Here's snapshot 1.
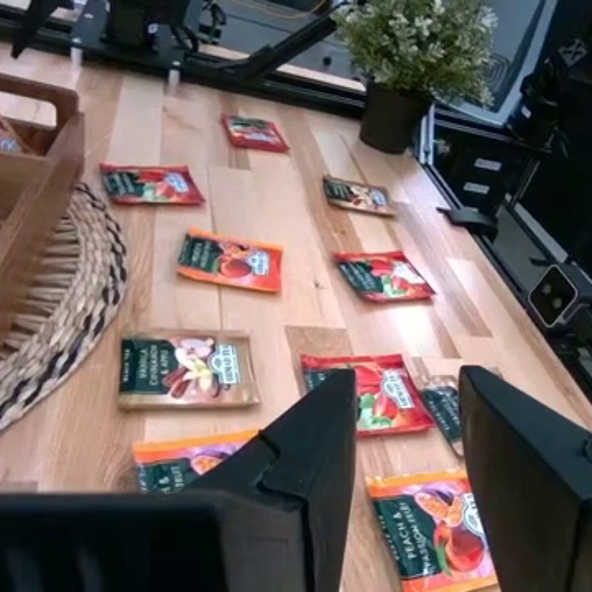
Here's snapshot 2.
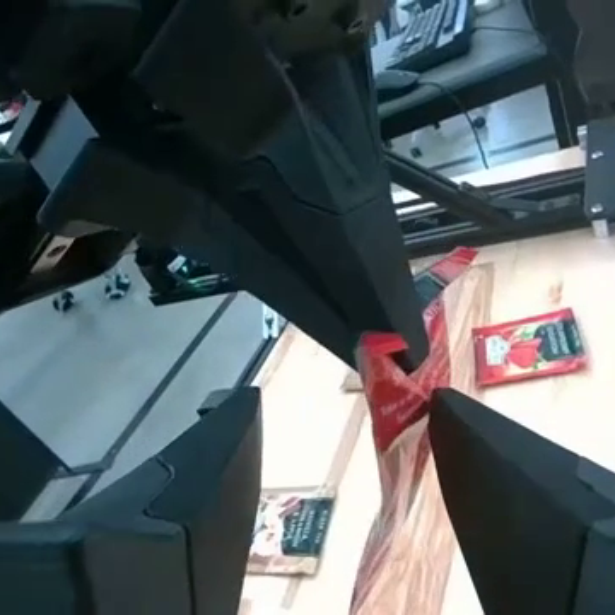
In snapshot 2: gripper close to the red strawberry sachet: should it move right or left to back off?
left

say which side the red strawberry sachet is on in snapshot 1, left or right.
right

